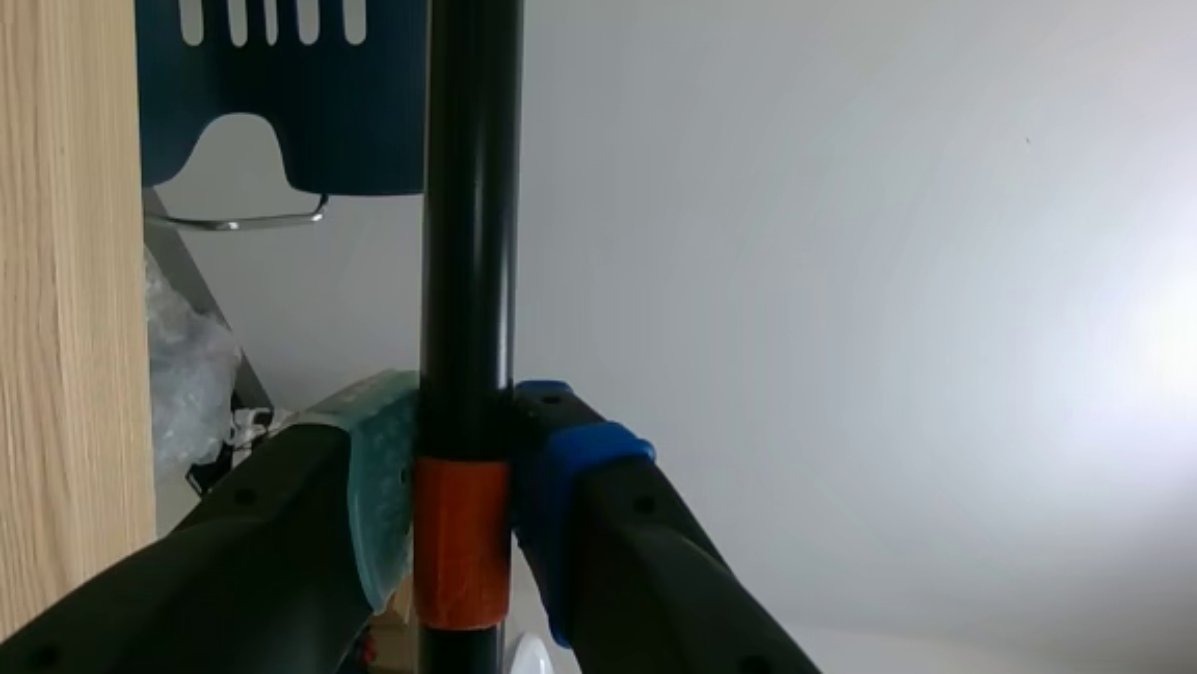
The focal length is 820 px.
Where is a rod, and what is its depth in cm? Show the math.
Position in the image: (472, 202)
Endpoints: (420, 387), (506, 389)
Span in pixels = √((506 - 420)² + (389 - 387)²) = 86 px
True span ≈ 1.2 cm
Distance = focal length · true span / span in pixels = 820 · 1.2 / 86 = 11.4 cm
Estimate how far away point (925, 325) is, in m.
1.33
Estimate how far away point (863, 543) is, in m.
1.86
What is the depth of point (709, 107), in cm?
111.2
